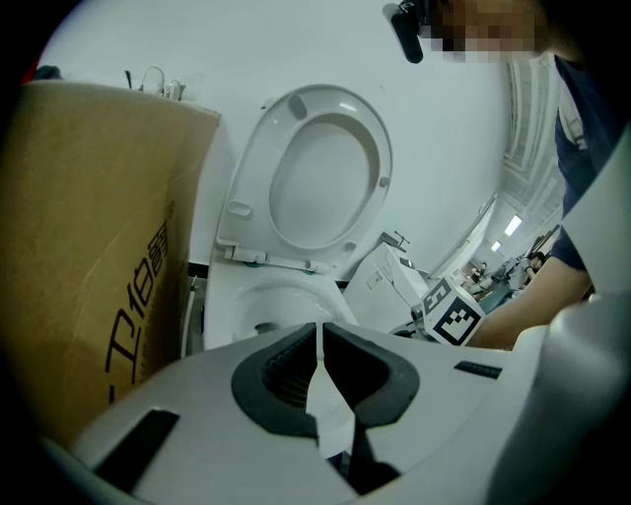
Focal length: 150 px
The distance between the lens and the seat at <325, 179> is 0.298 meters.
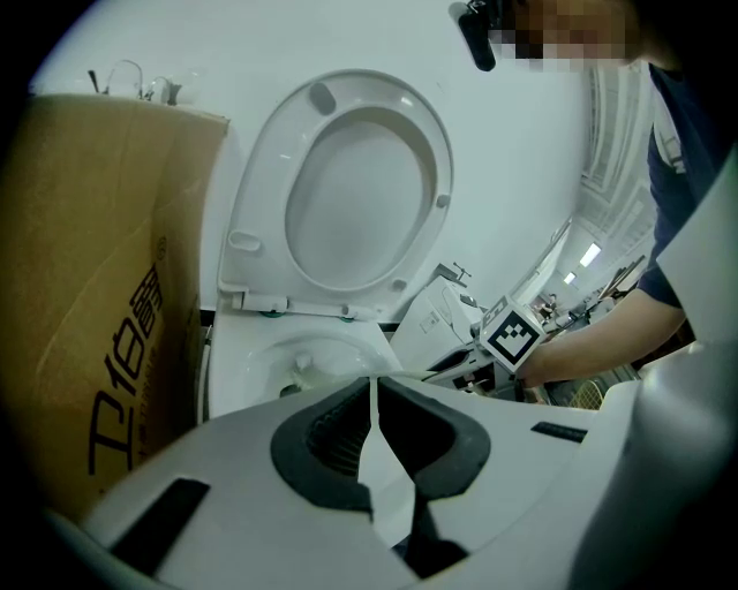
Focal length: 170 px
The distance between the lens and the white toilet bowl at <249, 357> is 0.224 meters.
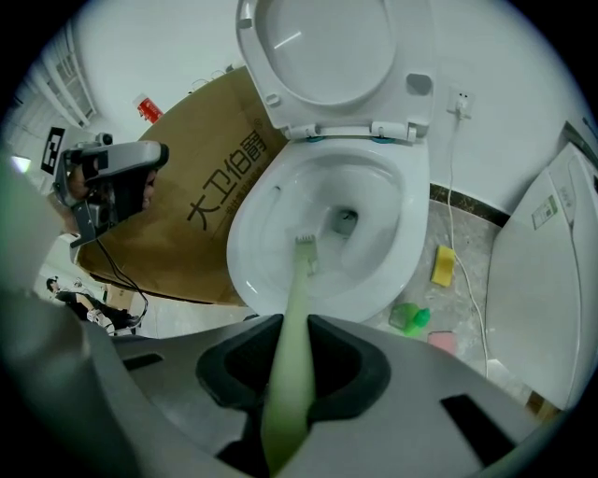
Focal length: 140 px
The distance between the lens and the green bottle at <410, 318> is 0.247 meters.
